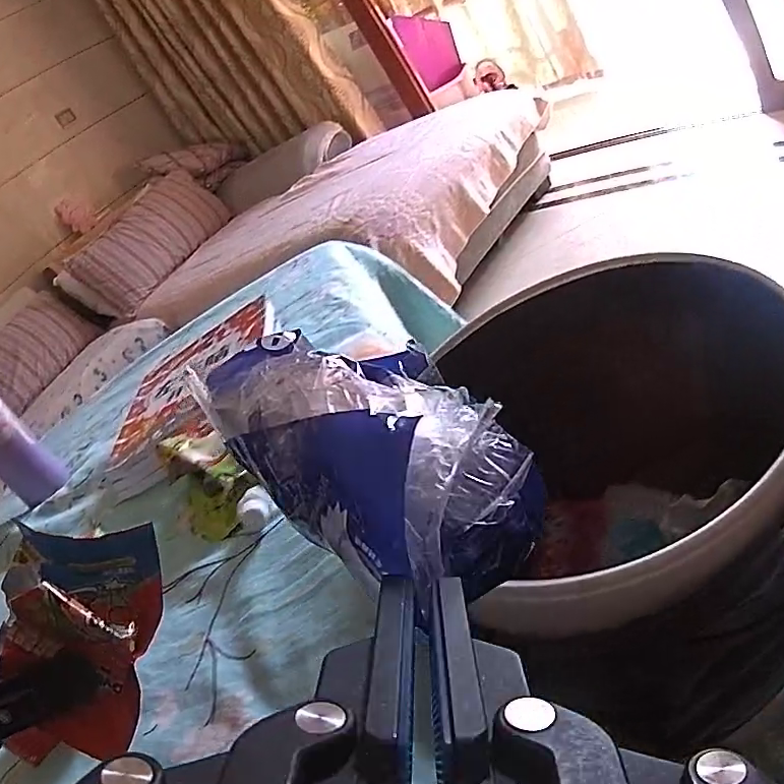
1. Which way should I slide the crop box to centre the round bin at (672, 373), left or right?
right
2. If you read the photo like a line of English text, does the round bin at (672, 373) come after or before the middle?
after
